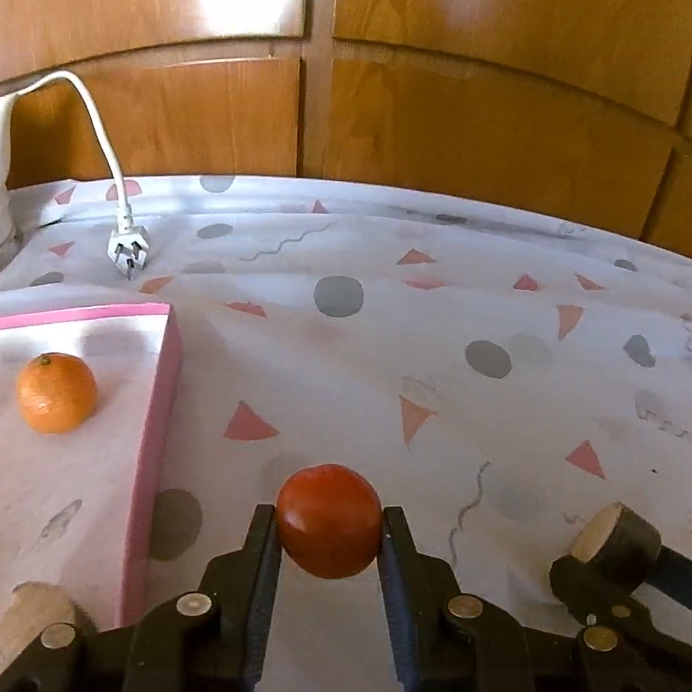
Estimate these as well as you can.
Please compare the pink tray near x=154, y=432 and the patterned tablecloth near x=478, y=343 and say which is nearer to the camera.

The pink tray

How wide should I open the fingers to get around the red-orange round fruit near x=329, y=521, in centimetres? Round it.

3 cm

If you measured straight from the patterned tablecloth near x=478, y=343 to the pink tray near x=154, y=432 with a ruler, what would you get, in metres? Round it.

0.20 m

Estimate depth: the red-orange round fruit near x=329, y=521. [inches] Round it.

4 in

